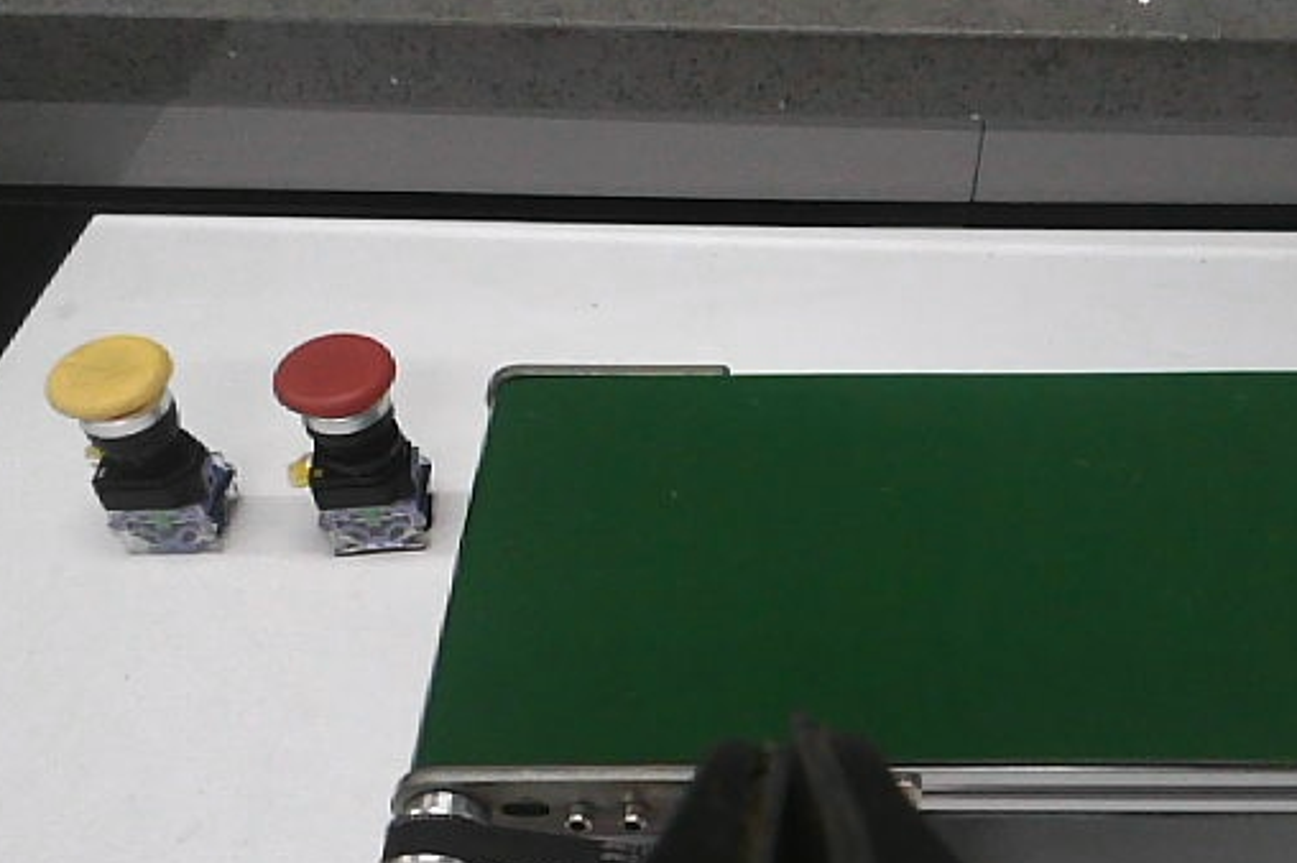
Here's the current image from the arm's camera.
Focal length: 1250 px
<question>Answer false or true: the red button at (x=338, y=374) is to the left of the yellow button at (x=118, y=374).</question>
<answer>false</answer>
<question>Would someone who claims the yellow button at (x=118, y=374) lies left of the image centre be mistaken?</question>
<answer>no</answer>
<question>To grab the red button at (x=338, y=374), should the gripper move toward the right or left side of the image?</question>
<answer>left</answer>
